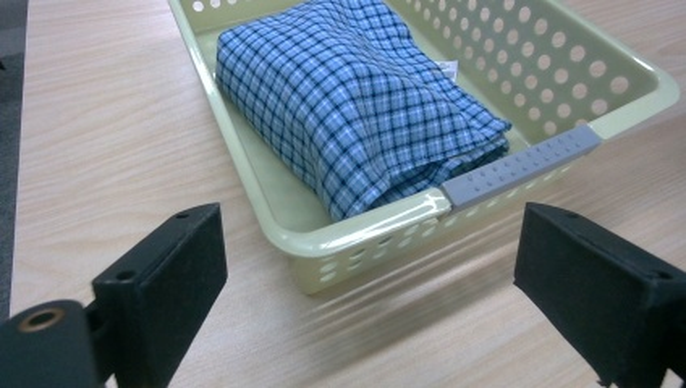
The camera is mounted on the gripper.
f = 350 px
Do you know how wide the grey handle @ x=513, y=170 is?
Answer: 1.2 centimeters
